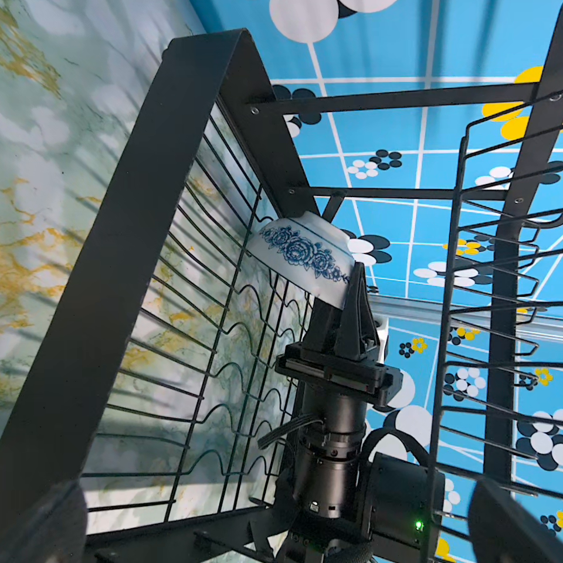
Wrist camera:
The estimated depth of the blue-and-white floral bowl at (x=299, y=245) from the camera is 34.1 centimeters.
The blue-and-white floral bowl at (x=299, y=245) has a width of 8.3 centimeters.
